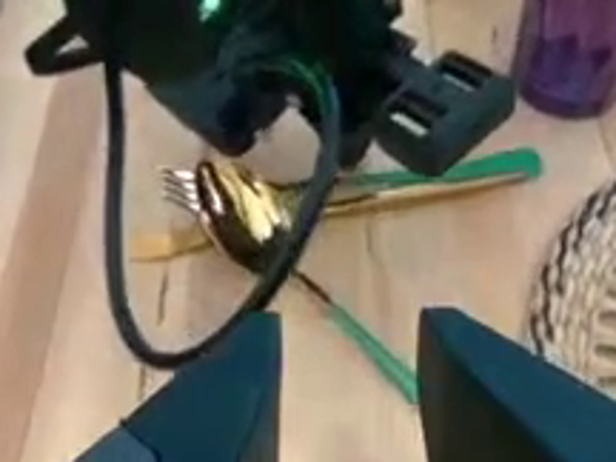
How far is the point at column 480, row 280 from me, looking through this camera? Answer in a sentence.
From where the picture was taken, the point at column 480, row 280 is about 454mm away.

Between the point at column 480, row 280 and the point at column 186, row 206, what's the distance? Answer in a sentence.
A string stretched from the point at column 480, row 280 to the point at column 186, row 206 would measure 151mm.

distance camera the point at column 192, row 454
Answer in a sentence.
From the lens, the point at column 192, row 454 is about 70mm away.

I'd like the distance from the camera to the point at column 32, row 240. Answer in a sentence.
The camera sees the point at column 32, row 240 at a depth of 453mm.

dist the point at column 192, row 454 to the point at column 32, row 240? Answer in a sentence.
The straight-line distance between the point at column 192, row 454 and the point at column 32, row 240 is 404mm.

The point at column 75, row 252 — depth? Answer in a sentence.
Measured from the camera, the point at column 75, row 252 is 451mm away.

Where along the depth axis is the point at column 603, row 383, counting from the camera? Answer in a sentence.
The distance from the camera to the point at column 603, row 383 is 416mm.

